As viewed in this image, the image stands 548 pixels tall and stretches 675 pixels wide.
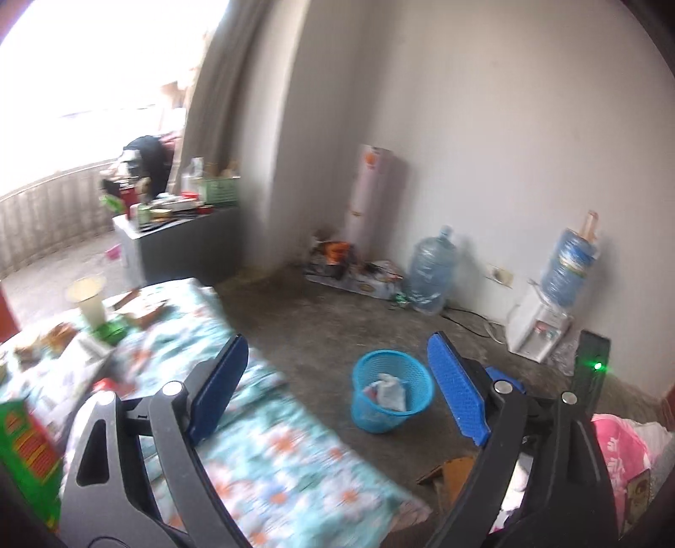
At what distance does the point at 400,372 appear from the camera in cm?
82.4

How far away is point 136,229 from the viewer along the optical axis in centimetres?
83.6

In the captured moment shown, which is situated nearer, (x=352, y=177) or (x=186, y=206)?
(x=186, y=206)

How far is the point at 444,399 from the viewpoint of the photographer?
3.000 feet

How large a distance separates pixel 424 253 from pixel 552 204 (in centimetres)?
88.9

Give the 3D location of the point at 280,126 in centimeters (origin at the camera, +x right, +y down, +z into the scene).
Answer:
(-28.6, -68.2, 109.9)

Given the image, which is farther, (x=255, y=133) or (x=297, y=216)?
(x=297, y=216)

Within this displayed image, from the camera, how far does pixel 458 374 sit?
0.086m

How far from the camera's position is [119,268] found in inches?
46.66

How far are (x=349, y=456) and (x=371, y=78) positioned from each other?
5.972 ft

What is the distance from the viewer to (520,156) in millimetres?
1128

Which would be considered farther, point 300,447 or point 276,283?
point 276,283

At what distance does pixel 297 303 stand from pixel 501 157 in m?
1.419

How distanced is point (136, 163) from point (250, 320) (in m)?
1.096

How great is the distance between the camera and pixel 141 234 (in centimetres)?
81.2

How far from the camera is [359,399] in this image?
693 mm

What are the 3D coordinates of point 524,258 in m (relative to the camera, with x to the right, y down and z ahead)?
(1.130, -0.055, 1.296)

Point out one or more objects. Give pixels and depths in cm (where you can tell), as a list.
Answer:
- floral-covered bed (269,443): 25.9 cm
- blue basket (393,390): 77.2 cm
- cup (89,299)
